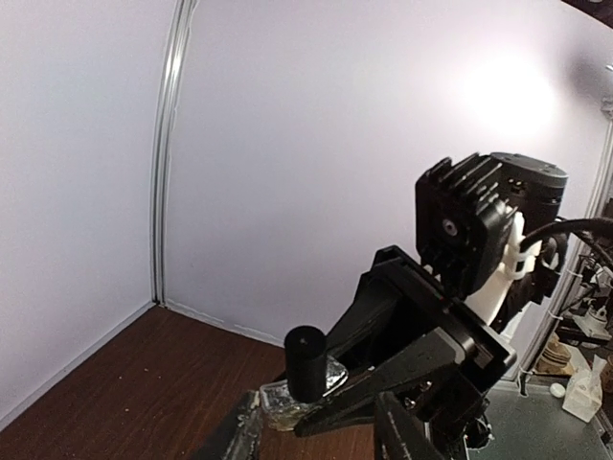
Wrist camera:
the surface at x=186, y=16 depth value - 61.2 centimetres
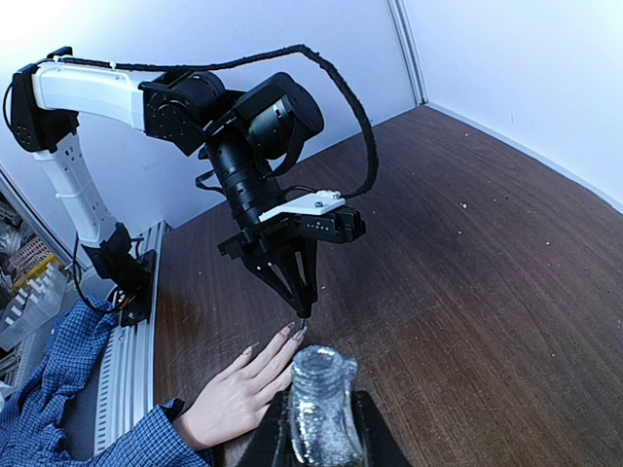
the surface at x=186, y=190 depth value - 75.3 centimetres
